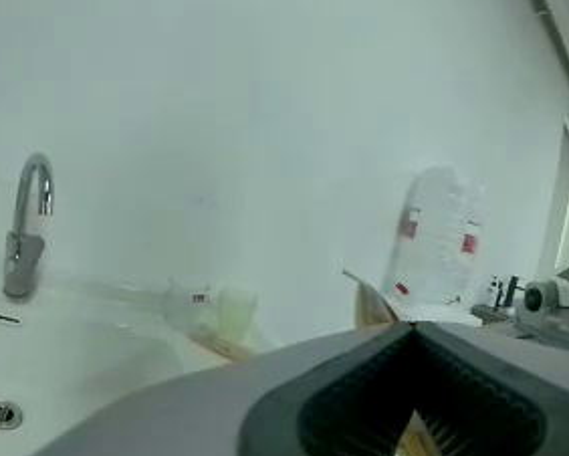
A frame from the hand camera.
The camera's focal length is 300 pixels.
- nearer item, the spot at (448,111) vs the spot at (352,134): The spot at (352,134)
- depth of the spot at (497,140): 1.171 metres
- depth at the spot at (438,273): 1.022 metres
